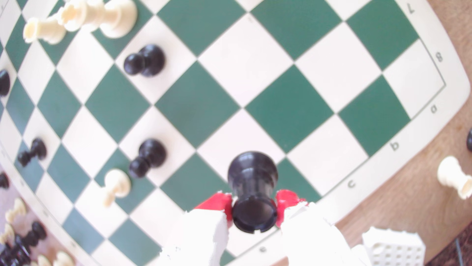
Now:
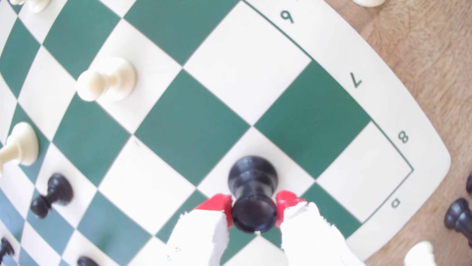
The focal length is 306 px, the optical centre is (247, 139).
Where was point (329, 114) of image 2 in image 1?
[393, 26]
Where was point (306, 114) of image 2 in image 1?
[379, 22]
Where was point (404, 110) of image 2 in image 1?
[439, 38]
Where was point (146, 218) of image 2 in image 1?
[241, 86]
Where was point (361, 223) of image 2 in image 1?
[410, 119]
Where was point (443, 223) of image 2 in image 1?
[466, 144]
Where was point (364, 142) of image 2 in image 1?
[414, 52]
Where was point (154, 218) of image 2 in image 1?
[249, 87]
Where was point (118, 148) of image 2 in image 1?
[232, 20]
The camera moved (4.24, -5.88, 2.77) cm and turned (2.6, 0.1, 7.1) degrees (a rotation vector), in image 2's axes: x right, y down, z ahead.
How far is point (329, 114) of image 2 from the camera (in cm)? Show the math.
Same point in image 1: (393, 26)
Lens distortion: too large to triangulate
Estimated depth ≈ 12.1 cm
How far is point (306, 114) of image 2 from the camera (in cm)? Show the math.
Same point in image 1: (379, 22)
Lens distortion: too large to triangulate
Estimated depth ≈ 12.1 cm
